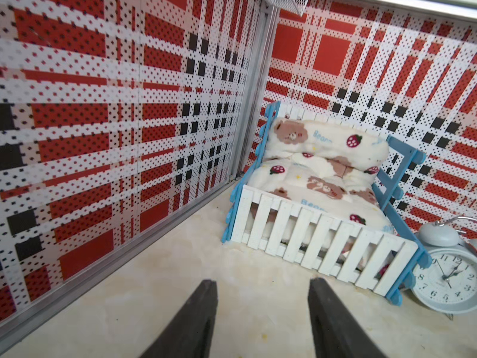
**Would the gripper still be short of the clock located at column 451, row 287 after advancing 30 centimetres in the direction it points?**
No

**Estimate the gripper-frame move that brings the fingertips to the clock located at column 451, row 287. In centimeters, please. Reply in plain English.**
Measured from the fingertips in the tool frame, the clock located at column 451, row 287 lies 30.2 centimetres right, 20.2 centimetres down and 14.7 centimetres forward.

